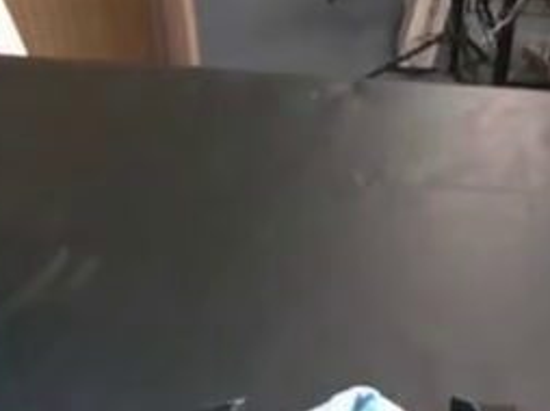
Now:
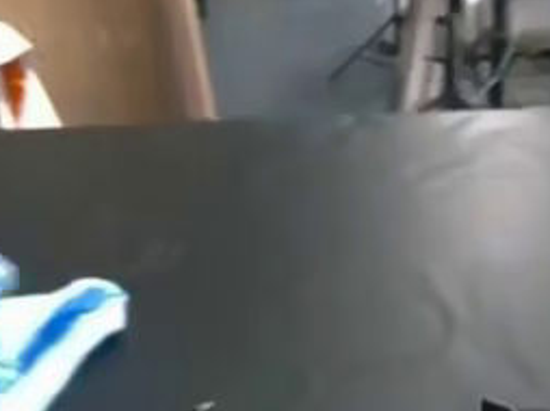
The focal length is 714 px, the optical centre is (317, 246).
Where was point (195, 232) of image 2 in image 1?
[114, 240]
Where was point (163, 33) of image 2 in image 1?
out of view
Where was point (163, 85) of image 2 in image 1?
out of view
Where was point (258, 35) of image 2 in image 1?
out of view
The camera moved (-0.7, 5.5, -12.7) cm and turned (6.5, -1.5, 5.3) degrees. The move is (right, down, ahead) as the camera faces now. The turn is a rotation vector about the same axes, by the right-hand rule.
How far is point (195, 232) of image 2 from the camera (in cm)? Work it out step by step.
Same point in image 1: (114, 240)
Lens distortion: small
With the camera's turn undone = (114, 240) rotated by (-6.5, 1.5, -5.3) degrees = (137, 339)
Shift in y = 339 - 232 = 107 px
Pixels from centre = 339 - 246 = 93 px
Depth = (focal length × move down - pixels from centre × move ahead) / shift = (714 × 5.5 - 93 × (-12.7)) / 107 = (3927 - (-1181.1)) / 107 = 5108.1 / 107 = 47.7 cm
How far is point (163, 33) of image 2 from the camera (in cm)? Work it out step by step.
Same point in image 1: out of view, so can't triangulate
Depth ≈ 201.4 cm
